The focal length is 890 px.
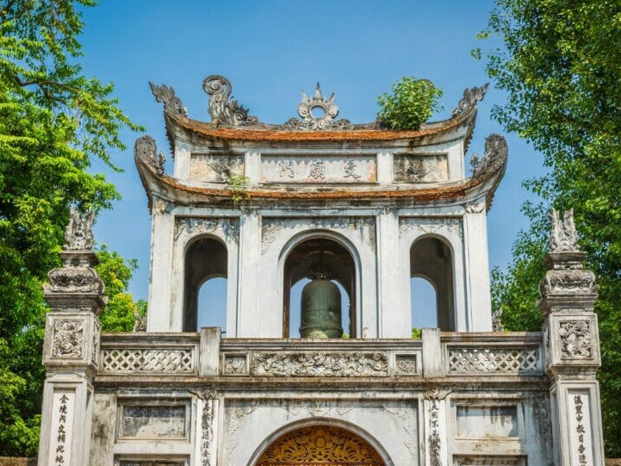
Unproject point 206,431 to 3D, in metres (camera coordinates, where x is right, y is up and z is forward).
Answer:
(-1.34, -2.55, 11.46)

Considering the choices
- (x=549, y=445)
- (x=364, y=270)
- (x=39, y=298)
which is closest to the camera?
(x=549, y=445)

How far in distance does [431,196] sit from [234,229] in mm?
3485

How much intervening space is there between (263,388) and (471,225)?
563cm

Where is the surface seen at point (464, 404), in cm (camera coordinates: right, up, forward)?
(202, -225, 1163)

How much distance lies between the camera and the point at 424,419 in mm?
11479

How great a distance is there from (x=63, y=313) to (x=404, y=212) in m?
6.50

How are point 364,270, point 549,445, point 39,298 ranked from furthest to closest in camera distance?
point 39,298, point 364,270, point 549,445

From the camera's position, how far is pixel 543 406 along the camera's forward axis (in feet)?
37.8

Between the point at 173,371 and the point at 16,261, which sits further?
the point at 16,261

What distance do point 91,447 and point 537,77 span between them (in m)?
13.8

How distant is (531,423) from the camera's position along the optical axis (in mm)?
11489

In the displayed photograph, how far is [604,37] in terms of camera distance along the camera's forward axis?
17.1 meters

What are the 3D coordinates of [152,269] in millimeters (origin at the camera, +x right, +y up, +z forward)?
(-2661, -611, 15067)

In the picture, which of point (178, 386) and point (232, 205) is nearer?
point (178, 386)

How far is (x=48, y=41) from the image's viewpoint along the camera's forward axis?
19.6 meters

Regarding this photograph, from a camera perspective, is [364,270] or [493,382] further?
[364,270]

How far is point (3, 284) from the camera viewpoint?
17.6 meters

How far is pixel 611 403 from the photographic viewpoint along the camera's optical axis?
1737 cm

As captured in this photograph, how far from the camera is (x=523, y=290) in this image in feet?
64.7

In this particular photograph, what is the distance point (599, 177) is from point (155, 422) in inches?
410

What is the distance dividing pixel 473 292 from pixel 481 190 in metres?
1.85

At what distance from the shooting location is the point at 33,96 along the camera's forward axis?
19.5 metres
